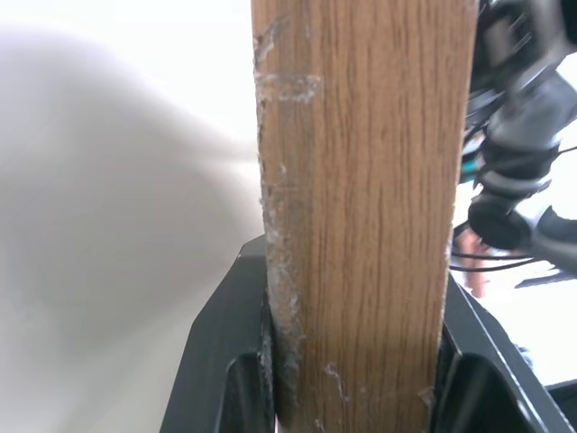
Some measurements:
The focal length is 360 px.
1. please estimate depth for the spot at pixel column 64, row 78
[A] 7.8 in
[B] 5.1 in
[B]
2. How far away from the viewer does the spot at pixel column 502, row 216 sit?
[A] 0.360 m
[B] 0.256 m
[A]
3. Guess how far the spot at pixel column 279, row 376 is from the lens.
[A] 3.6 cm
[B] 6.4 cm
[B]
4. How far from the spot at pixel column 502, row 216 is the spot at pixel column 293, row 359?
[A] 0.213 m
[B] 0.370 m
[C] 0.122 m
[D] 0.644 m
[B]
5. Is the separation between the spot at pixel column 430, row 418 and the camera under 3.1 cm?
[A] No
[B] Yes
[A]
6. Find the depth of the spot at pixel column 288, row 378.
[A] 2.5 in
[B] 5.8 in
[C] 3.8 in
[A]
